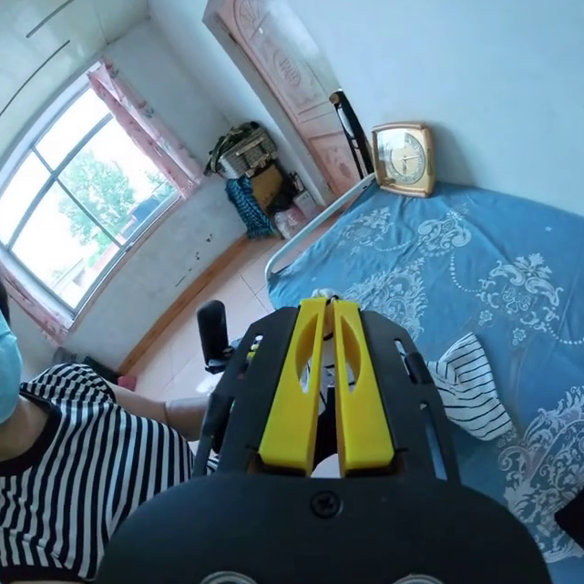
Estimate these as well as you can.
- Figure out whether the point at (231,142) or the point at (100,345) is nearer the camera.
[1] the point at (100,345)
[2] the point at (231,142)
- [2] the point at (231,142)
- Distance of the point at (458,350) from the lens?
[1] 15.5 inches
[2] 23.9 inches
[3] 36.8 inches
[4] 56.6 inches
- [2] 23.9 inches
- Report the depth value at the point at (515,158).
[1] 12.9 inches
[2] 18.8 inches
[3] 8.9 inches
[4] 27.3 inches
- [4] 27.3 inches
